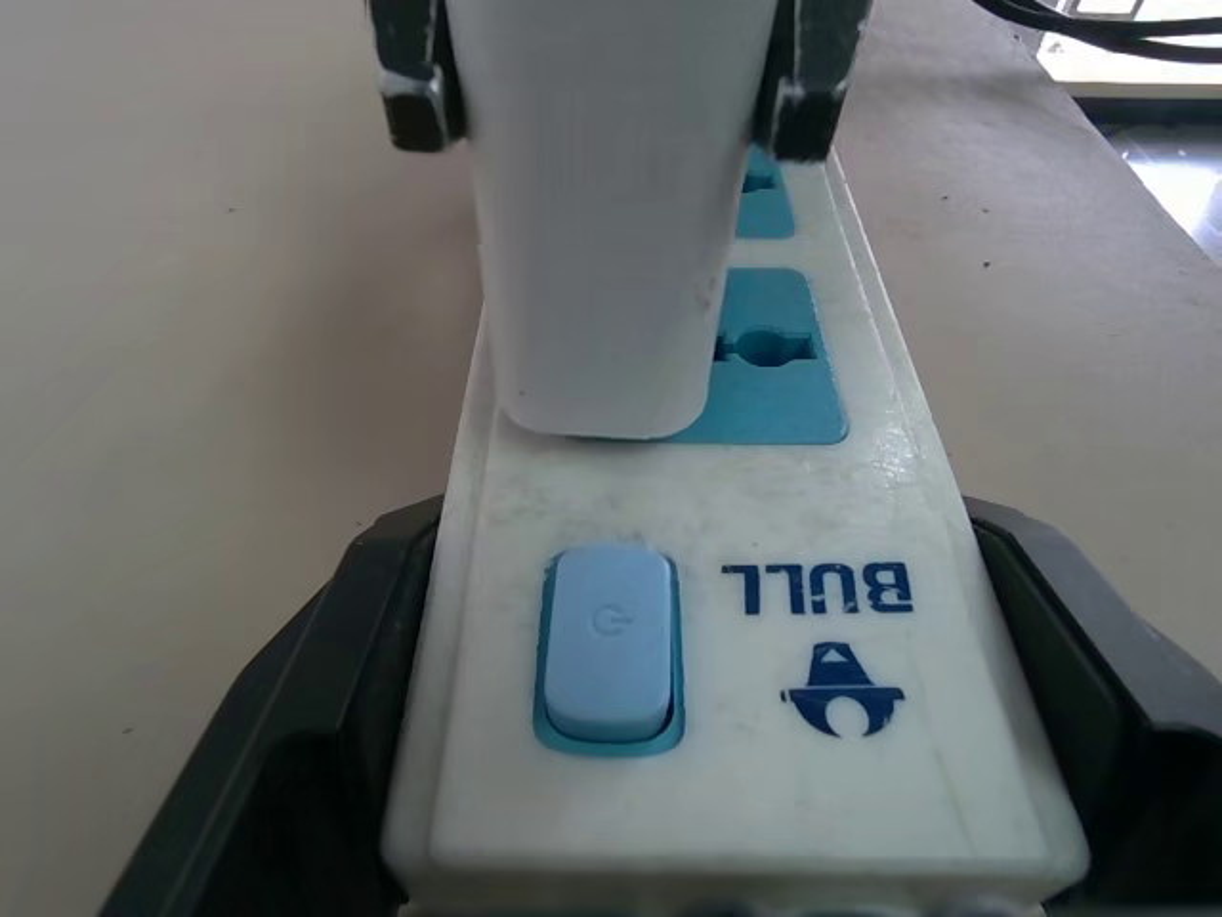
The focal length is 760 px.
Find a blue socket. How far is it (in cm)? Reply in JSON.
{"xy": [781, 354], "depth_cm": 10.4}
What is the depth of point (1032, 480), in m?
0.124
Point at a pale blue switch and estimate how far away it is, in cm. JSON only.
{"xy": [608, 640], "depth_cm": 7.0}
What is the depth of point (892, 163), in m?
0.190
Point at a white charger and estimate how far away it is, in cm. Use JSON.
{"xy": [596, 209], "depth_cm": 6.4}
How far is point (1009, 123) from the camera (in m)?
0.204
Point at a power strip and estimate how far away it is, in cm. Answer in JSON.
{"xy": [766, 633], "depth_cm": 7.4}
